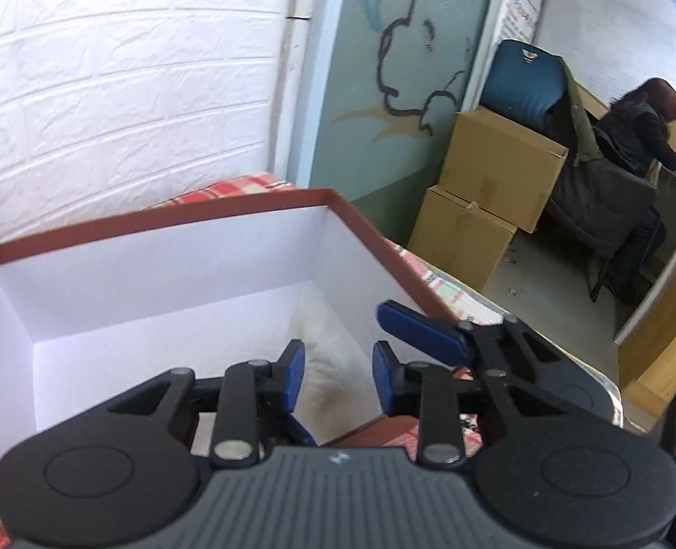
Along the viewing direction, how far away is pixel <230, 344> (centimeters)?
26.2 centimeters
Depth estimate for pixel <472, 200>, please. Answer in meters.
1.055 meters
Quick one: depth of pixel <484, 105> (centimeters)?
115.0 centimeters
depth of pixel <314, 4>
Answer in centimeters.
44.9 centimeters
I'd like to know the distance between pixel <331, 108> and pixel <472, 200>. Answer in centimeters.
62.2 centimeters
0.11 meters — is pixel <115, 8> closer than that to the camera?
No
